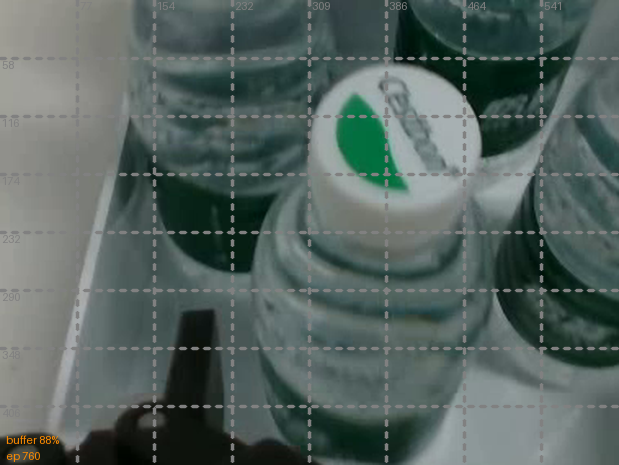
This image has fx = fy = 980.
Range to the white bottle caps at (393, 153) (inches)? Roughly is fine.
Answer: ~7 inches
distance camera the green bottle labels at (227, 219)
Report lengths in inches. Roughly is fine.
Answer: ~12 inches
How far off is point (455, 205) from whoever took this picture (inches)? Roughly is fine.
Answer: ~7 inches
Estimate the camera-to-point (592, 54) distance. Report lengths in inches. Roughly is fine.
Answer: ~15 inches
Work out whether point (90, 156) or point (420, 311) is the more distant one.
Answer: point (90, 156)
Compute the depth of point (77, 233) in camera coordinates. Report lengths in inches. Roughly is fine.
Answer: ~15 inches
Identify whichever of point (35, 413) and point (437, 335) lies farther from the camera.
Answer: point (35, 413)
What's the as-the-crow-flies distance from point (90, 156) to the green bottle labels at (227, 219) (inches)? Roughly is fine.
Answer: ~5 inches
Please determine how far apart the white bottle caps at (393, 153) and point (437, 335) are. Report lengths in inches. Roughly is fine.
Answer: ~2 inches
